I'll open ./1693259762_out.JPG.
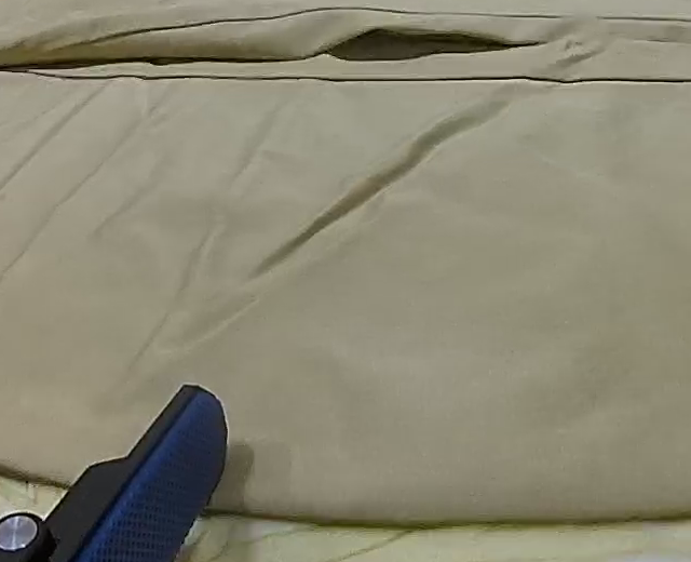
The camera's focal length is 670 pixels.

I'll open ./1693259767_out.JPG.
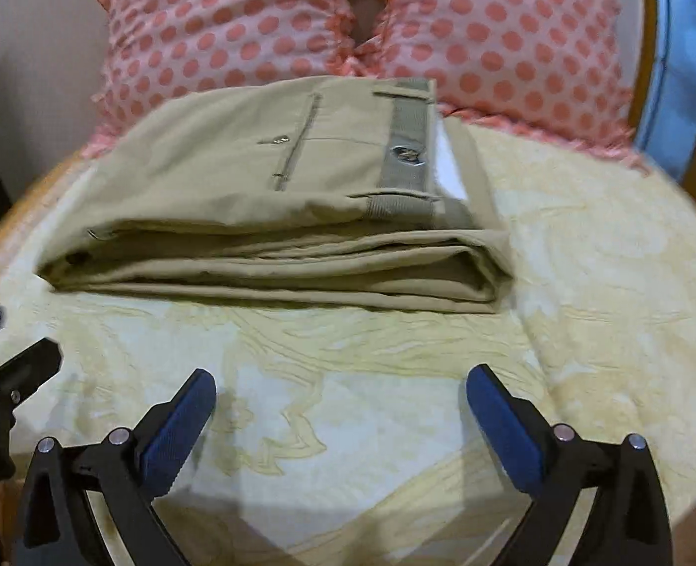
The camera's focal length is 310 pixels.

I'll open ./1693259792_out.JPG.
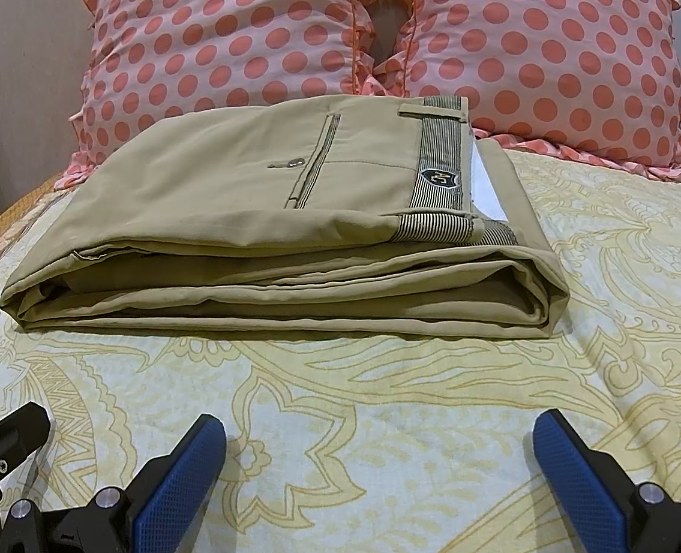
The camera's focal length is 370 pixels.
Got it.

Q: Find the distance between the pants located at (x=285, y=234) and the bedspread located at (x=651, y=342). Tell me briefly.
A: About 17.0 centimeters.
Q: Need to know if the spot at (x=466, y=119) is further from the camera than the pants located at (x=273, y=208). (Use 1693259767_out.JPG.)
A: yep
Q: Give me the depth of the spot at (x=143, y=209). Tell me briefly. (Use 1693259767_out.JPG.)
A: I'd say 13.3 centimeters.
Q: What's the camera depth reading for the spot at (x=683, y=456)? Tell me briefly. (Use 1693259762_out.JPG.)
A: I'd say 10.8 centimeters.
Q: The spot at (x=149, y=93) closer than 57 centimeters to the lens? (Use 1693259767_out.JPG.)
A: yep
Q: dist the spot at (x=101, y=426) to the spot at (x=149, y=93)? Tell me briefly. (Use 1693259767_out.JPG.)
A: Close to 45.1 centimeters.
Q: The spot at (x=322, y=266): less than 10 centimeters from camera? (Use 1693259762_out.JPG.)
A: nope
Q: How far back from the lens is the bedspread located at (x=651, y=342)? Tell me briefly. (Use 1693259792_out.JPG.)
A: The depth is 12.0 centimeters.
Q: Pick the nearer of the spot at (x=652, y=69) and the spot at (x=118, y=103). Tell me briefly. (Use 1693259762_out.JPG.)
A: The spot at (x=652, y=69) is in front.
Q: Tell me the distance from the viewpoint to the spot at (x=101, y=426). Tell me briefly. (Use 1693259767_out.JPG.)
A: Around 9.5 centimeters.
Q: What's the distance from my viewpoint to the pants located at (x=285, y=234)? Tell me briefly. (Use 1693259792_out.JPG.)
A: About 15.5 centimeters from the camera.
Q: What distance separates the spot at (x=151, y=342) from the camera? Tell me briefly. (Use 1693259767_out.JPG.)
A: Roughly 12.9 centimeters from the viewpoint.
